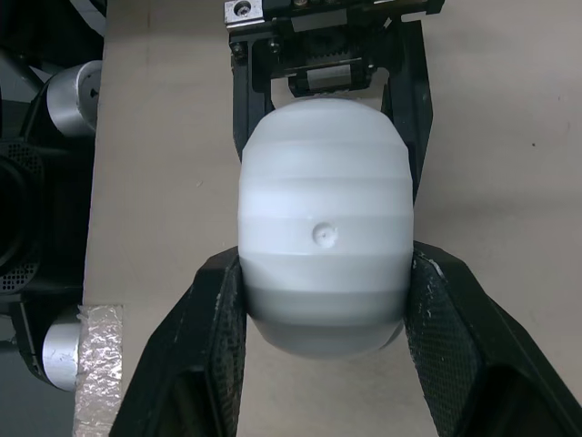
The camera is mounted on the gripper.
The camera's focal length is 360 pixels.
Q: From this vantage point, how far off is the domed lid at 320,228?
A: 7.9 cm
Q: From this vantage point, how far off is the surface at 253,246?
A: 8.5 cm
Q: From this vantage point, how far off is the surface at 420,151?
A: 11.6 cm
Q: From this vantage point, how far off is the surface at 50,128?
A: 33.6 cm
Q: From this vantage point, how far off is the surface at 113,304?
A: 20.4 cm
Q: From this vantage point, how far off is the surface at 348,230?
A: 7.9 cm
